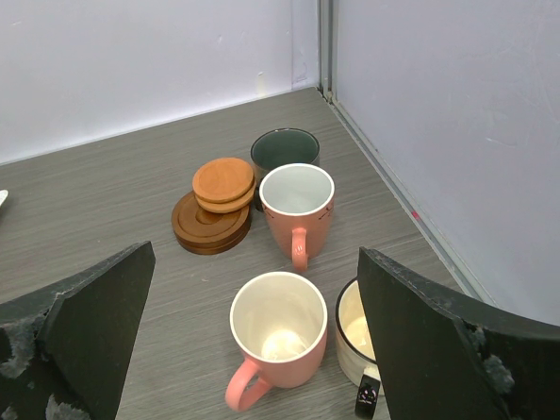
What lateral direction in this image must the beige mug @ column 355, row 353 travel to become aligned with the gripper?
Left.

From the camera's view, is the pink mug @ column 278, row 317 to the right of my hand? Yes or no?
Yes.

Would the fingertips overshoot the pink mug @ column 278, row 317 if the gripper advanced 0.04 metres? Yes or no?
No.

